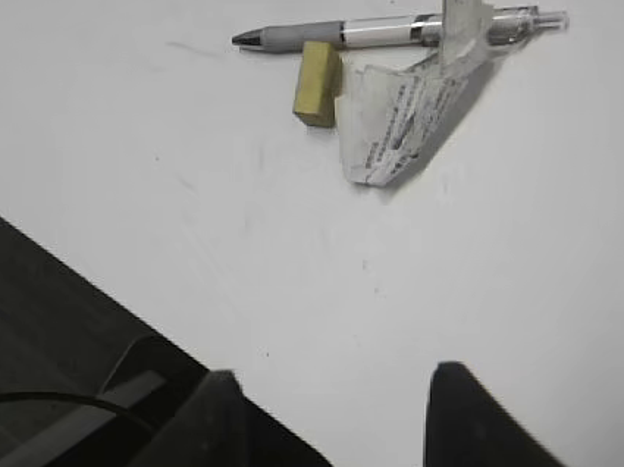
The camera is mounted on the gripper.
Query: Please tell me how long the tan eraser block is. A rough figure will do. Reply in plain English.
Result: Best guess, 0.03 metres.
Query: Find the real distance, not the image one, between the grey pen at pixel (x=369, y=31) and the tan eraser block at pixel (x=317, y=82). A rough figure will do. Reply in plain English.
Result: Best guess: 0.04 metres.
Query: Find the depth of the grey pen. A rough figure will do. Reply in plain English.
Result: The camera is 0.31 metres from the grey pen.
